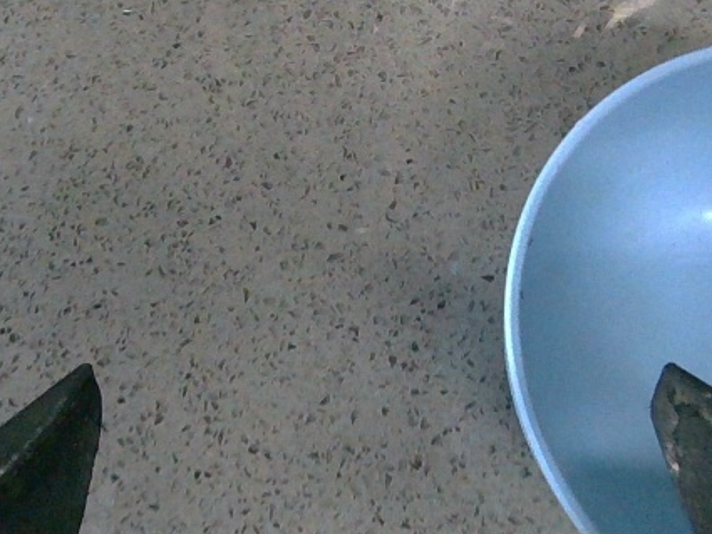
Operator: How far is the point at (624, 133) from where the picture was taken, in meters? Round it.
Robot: 0.16 meters
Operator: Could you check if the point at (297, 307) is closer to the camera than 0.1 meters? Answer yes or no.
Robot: no
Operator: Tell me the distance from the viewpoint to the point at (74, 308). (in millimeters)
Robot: 193 millimeters
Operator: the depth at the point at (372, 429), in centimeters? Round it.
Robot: 18 centimeters
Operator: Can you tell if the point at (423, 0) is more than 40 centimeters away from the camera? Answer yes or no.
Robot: no
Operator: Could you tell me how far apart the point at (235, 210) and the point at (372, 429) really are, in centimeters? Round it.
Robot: 8 centimeters
